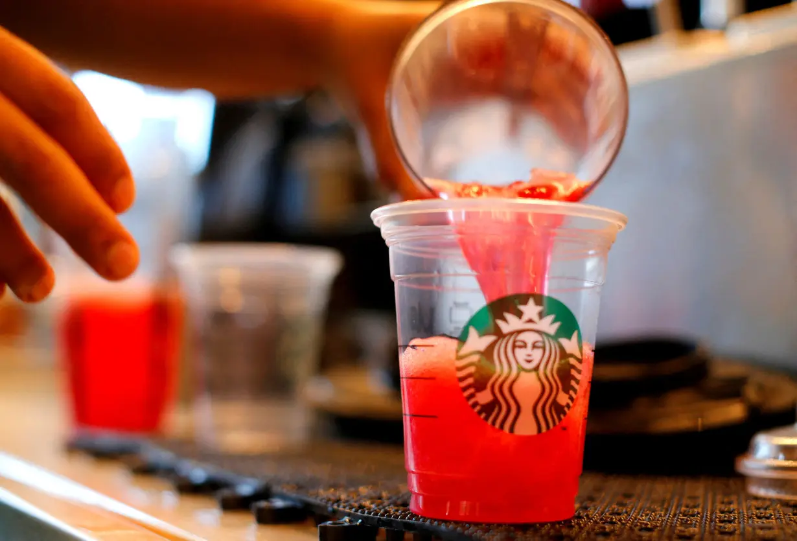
Point x=54, y=157 has a depth from the camera of 46.7 cm.
The camera's distance to the cup rim at x=497, y=207 comes out to 41.1 cm.
Of the blurred background cup at x=254, y=339 and point x=473, y=425, the one with the larger depth is the blurred background cup at x=254, y=339.
The cup rim at x=497, y=207 lies at a distance from the blurred background cup at x=254, y=339 of about 38.1 cm.
Looking through the camera, point x=556, y=453 is about 41.4 cm away.
The camera is separated from point x=634, y=413 by 55.2 cm.
